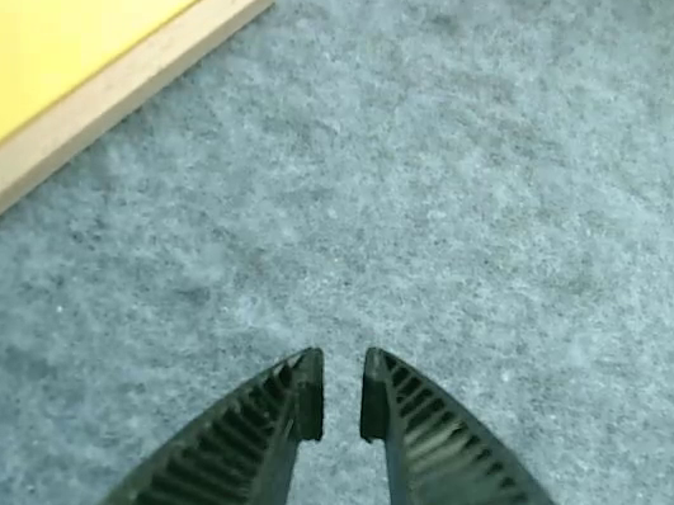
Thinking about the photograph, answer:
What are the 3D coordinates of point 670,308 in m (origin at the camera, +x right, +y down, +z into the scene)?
(0.105, 0.018, 0.177)

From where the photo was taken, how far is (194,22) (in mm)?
161

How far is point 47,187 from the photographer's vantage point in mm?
149

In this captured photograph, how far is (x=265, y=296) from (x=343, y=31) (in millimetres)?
89

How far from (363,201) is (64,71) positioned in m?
0.09

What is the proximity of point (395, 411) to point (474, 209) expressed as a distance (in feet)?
0.30

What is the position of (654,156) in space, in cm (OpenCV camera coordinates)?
(11.0, -3.3, 19.5)

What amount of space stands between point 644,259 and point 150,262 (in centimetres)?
15.0

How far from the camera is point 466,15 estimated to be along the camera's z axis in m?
0.19

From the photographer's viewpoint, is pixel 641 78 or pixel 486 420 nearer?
pixel 486 420

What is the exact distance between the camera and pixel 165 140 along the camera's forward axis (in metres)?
0.16

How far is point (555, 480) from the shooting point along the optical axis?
6.07 inches

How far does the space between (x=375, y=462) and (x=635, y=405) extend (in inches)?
3.15

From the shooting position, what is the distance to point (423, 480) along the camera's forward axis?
8.3cm

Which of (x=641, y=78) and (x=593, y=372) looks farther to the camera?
(x=641, y=78)

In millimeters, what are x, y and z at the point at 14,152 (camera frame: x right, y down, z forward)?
(-79, -24, 144)

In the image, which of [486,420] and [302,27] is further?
[302,27]

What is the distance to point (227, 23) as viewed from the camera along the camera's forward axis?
16.6cm

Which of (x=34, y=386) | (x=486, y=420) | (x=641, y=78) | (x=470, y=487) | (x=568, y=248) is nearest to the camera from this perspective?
(x=470, y=487)

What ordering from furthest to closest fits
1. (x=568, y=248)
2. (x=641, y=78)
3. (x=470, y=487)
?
1. (x=641, y=78)
2. (x=568, y=248)
3. (x=470, y=487)

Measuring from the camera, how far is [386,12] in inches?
7.35

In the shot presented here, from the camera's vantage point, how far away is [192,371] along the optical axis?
0.14 meters

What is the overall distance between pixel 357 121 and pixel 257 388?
94 millimetres
